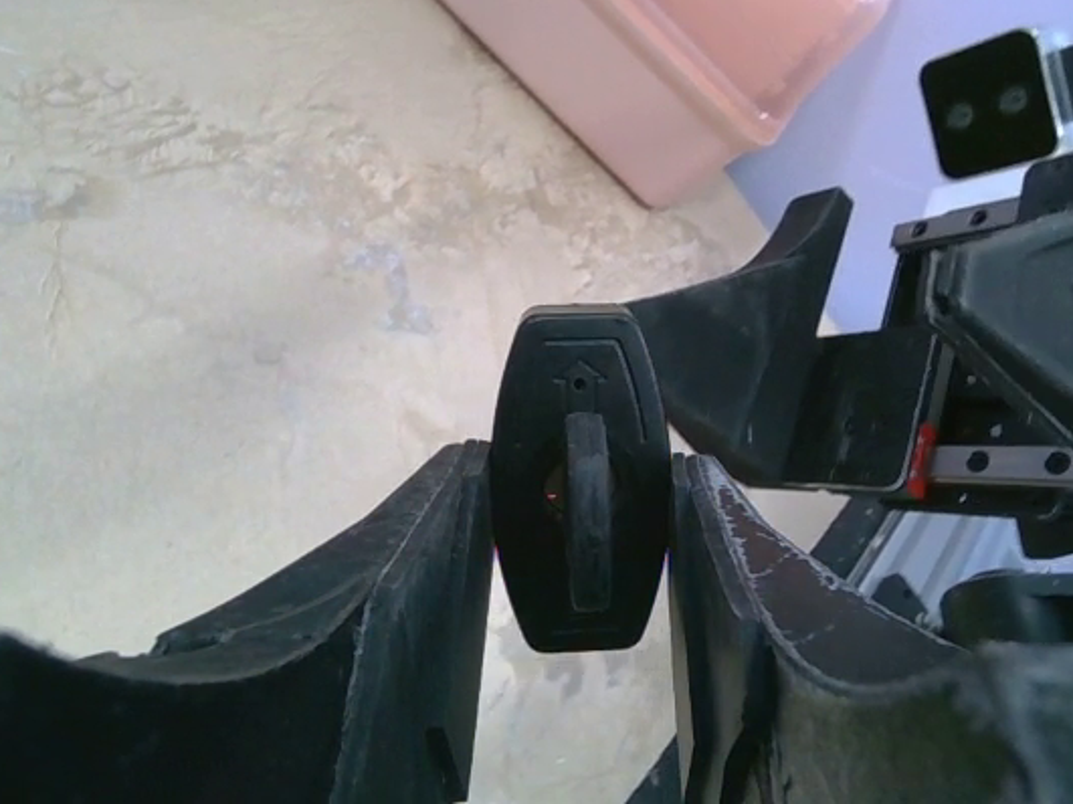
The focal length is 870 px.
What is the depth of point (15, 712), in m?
0.036
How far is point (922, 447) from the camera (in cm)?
22.5
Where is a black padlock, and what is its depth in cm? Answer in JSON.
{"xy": [576, 431], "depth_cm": 13.5}
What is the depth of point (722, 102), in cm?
52.9
